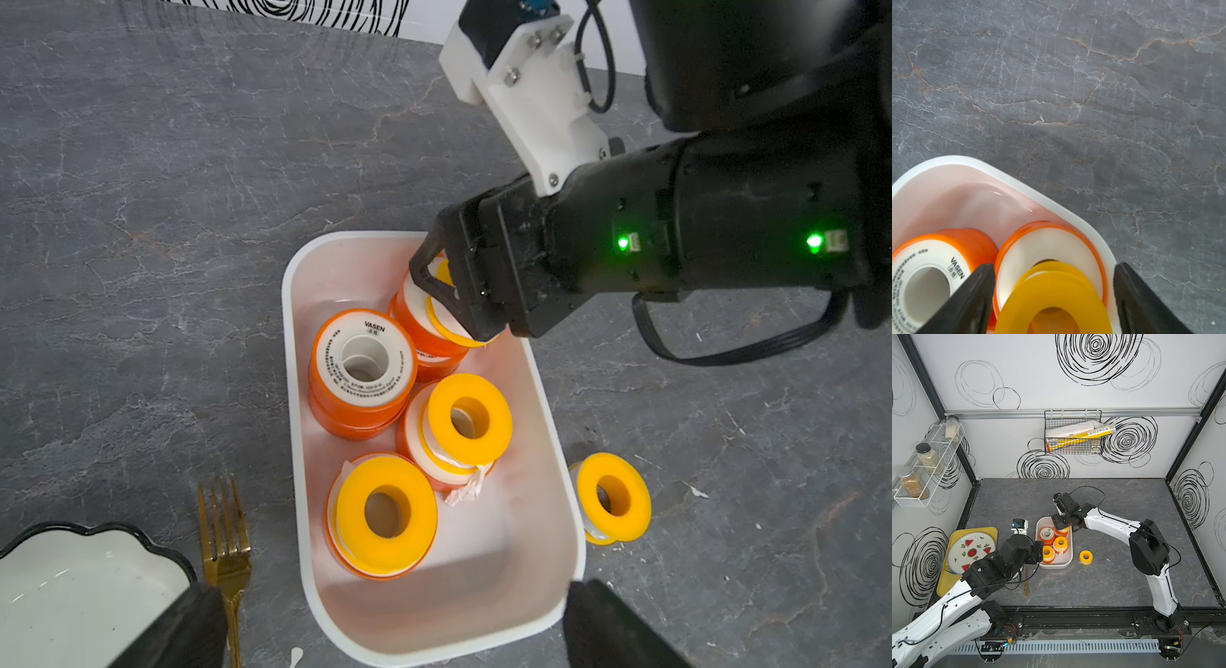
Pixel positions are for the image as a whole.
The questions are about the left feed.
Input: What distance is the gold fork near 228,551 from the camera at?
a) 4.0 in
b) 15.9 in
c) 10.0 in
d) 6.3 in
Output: c)
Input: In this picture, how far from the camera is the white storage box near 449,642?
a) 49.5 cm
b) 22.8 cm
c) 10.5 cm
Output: b)
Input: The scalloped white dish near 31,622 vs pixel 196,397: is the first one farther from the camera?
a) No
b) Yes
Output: a)
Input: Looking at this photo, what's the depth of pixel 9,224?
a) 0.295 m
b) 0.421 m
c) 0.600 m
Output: a)
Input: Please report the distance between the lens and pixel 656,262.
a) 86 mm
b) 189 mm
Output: b)
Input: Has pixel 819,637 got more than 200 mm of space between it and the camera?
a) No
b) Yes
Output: b)
